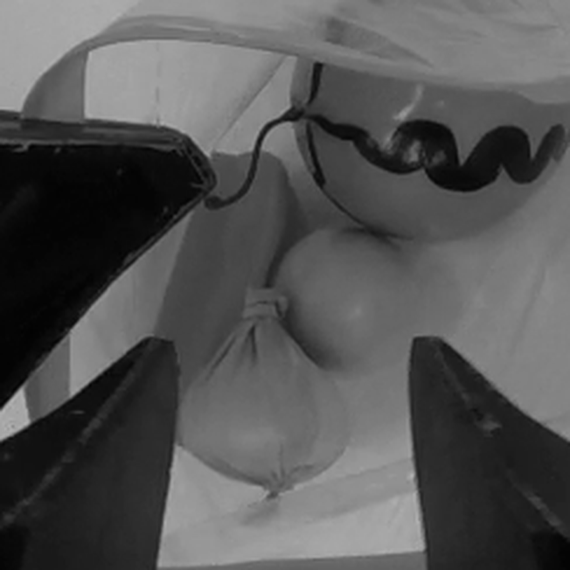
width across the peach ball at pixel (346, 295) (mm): 41
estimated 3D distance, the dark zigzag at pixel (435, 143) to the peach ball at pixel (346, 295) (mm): 50
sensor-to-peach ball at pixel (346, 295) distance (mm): 258
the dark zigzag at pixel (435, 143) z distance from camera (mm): 242
